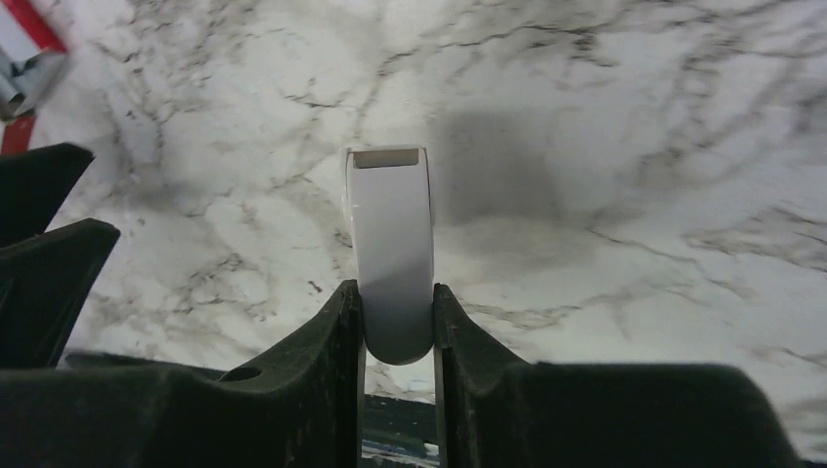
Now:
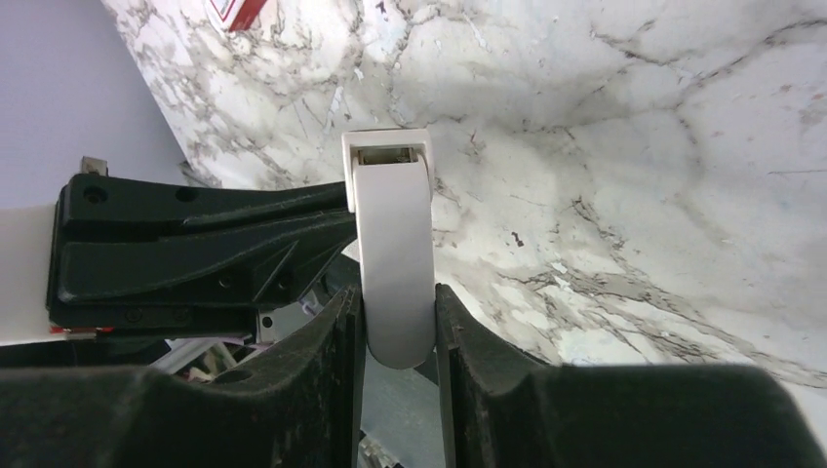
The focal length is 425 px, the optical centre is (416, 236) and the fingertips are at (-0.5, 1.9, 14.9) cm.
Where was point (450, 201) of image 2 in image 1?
[252, 271]
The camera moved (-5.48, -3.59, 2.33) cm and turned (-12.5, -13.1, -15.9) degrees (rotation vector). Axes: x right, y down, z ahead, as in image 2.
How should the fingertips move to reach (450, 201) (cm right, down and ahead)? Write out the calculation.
Same point in image 1: (252, 271)
Lens distortion: small
With the camera's turn undone = (252, 271) rotated by (12.5, 13.1, 15.9) degrees = (363, 148)
Parallax in x = 363 - 450 = -87 px
Pixels from centre = 363 - 416 = -53 px
Depth = (focal length * move right - pixels from centre * move ahead) / parallax = (425 * (-5.48) - (-53) * 2.33) / (-87) = (-2329 - (-123.49)) / (-87) = -2205.51 / (-87) = 25.4 cm
Right of the camera = (x - centre x) * depth / focal length = (450 - 416) * 25.4 / 425 = 2.0 cm
Down from the camera = (y - centre y) * depth / focal length = (201 - 236) * 25.4 / 425 = -2.1 cm
From the fingertips = (right, down, depth) - fingertips = (2.0, -2.1, 25.4) - (-0.5, 1.9, 14.9) = (2.5, -4.0, 10.5) cm
Is that point where the fingertips would close? no
